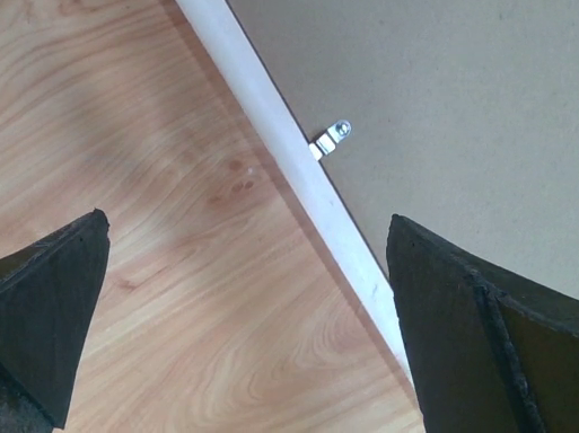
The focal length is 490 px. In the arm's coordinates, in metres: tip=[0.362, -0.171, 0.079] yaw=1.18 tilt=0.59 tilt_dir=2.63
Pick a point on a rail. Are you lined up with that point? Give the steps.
Rail: pixel (260, 95)
Going straight down, the gripper lands at: (233, 158)
Offset right in the image: about 0.011 m
Offset up in the image: about 0.028 m
Image right, in the arm's axes = (cos(yaw), sin(yaw)) = (cos(1.18), sin(1.18)) = (0.381, 0.925)
Image up, in the arm's axes = (-sin(yaw), cos(yaw)) = (-0.925, 0.381)
Move = offset right * image right + offset up * image up = 0.011 * (0.381, 0.925) + 0.028 * (-0.925, 0.381) = (-0.022, 0.021) m
Goal = tip + move = (0.362, -0.171) + (-0.022, 0.021) = (0.340, -0.150) m
Length of the move = sqrt((-0.022)^2 + 0.021^2) = 0.030 m
Lined up (within 0.02 m)? 0.030 >= 0.02, so no
